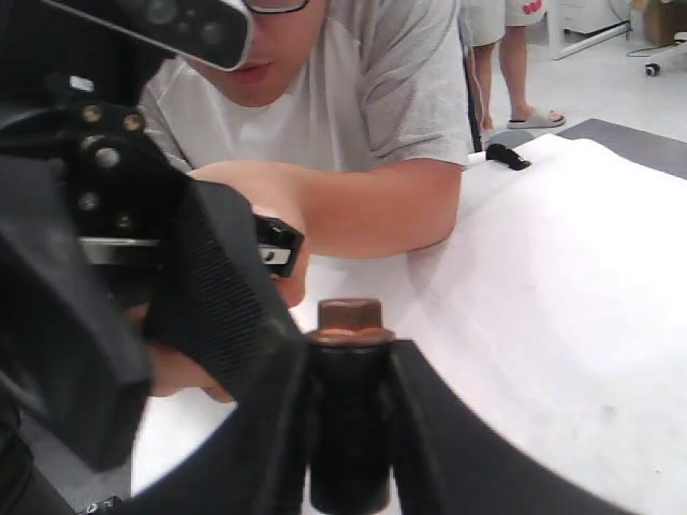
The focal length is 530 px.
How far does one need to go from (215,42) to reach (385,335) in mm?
130

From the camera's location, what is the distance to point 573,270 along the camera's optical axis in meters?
0.481

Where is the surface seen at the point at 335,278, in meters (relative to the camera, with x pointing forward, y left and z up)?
(0.589, 0.010, -0.049)

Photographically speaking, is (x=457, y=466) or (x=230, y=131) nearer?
(x=457, y=466)

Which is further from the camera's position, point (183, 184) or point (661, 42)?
point (661, 42)

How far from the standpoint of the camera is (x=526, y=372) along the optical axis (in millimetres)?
398

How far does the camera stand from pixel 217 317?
150 mm

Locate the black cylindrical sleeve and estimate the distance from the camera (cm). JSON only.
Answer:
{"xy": [350, 440], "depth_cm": 10.7}

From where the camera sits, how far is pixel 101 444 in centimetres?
10.2

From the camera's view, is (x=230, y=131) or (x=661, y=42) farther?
(x=661, y=42)

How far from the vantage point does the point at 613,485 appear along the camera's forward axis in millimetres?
309

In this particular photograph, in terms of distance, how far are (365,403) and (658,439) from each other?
300 mm

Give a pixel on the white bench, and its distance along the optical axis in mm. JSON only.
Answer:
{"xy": [557, 321], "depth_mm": 434}

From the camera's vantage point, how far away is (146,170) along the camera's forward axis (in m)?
0.170

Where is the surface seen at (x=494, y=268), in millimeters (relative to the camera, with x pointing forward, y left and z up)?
(519, -147, -33)

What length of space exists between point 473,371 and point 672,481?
0.481 feet

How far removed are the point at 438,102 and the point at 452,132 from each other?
3.3 cm

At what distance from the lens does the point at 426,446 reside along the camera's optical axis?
77mm

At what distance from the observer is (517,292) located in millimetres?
480
